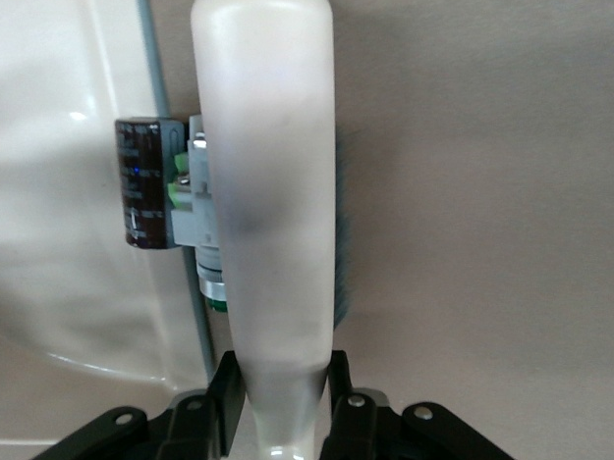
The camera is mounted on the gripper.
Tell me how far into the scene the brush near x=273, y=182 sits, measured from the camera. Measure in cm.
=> Around 11.4 centimetres.
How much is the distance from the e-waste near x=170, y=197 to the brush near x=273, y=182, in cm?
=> 6.0 centimetres or so.
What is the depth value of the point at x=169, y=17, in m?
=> About 0.152 metres.
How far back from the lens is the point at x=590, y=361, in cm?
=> It's roughly 18.0 centimetres from the lens.
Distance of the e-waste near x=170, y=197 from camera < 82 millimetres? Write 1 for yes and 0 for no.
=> 0
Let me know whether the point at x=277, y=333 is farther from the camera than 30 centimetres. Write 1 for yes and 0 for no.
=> 0
